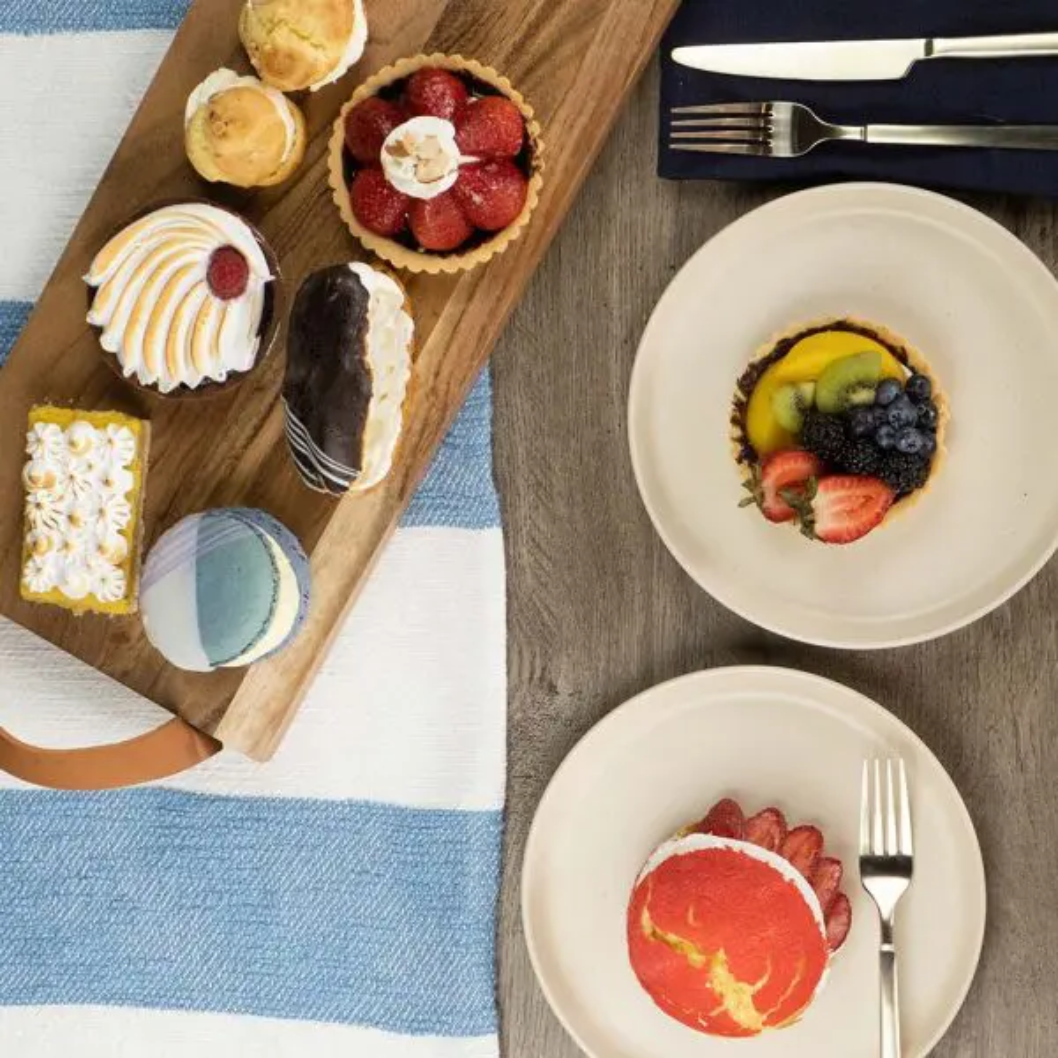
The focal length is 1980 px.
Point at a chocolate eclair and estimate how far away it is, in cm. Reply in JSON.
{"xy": [346, 376], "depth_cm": 85.3}
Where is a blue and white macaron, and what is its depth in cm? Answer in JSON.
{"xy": [224, 589], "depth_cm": 87.0}
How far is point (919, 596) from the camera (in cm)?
90.3
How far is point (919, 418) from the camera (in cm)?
86.7
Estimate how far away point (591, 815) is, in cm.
93.7
